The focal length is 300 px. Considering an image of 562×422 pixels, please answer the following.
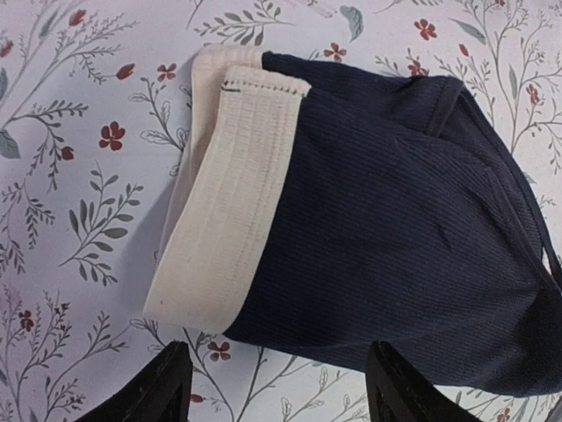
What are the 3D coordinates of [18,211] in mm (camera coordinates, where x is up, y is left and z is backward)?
(-3, 160, -136)

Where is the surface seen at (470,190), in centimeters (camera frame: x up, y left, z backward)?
(0.8, -9.0, -12.1)

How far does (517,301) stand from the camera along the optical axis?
0.403 ft

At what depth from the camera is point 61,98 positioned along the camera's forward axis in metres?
0.142

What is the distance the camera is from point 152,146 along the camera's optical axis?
0.141 m

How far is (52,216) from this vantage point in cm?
13.7

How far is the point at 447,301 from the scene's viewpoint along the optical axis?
0.117 meters

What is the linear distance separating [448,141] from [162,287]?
14.0 centimetres

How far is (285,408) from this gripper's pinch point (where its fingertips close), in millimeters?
67

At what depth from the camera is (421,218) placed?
11.6cm

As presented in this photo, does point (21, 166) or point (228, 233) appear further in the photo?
point (21, 166)

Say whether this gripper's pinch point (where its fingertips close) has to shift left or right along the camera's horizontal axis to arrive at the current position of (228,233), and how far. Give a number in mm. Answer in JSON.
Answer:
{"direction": "left", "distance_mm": 20}

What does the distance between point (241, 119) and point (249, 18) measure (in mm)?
80

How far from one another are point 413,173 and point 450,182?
2.3 cm

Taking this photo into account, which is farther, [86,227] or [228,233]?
[86,227]

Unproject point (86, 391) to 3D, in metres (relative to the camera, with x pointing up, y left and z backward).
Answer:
(-0.110, 0.115, -0.130)

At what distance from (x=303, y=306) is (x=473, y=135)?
0.125m

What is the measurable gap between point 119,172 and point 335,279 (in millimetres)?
117

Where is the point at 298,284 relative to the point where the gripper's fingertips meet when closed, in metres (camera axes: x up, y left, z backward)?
(0.021, -0.007, -0.024)

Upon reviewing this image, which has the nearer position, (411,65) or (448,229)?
(448,229)

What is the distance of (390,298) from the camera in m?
0.115

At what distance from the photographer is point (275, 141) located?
0.113 m

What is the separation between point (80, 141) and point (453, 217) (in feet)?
0.638

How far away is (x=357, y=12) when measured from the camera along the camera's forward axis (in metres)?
0.150

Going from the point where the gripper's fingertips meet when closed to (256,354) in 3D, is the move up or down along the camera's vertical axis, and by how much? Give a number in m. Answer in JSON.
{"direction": "down", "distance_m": 0.021}
